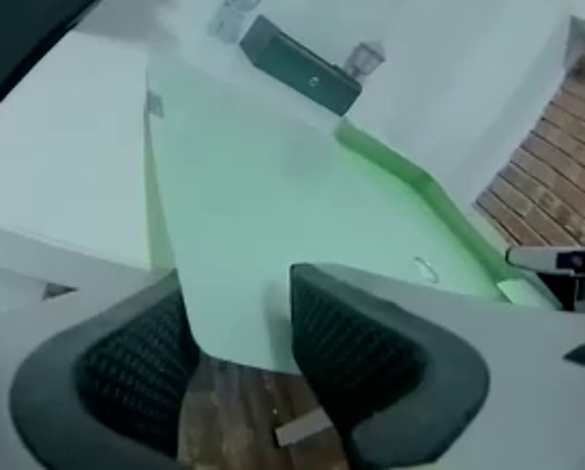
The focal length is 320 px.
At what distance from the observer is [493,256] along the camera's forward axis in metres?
0.424

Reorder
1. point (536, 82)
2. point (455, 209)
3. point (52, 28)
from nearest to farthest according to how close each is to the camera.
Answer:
1. point (52, 28)
2. point (455, 209)
3. point (536, 82)

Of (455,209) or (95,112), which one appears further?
(455,209)

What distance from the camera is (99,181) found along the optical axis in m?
0.124

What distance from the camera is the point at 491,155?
96.3 centimetres

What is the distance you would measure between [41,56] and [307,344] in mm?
264

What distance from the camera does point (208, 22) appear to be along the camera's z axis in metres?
0.526

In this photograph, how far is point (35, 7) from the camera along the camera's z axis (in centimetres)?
16.0

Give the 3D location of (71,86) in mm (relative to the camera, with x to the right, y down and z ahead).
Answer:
(-128, -78, 146)

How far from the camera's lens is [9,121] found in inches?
4.08

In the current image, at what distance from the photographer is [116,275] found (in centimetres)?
11.7

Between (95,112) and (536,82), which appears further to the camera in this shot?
(536,82)

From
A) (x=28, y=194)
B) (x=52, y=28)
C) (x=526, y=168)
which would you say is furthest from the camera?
(x=526, y=168)

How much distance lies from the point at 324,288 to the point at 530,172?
114.3cm

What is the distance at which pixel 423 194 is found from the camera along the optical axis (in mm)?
533

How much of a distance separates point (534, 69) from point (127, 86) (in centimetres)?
108.9

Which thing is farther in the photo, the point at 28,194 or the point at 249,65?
the point at 249,65

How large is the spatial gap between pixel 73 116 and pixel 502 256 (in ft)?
1.611

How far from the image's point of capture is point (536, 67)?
0.780 metres

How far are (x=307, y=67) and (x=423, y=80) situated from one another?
19.00 inches

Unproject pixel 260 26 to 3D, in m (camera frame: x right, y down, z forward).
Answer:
(-0.053, -0.396, 0.533)

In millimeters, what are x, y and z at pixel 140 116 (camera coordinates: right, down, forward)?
(-94, -68, 175)

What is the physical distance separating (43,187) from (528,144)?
1237 millimetres
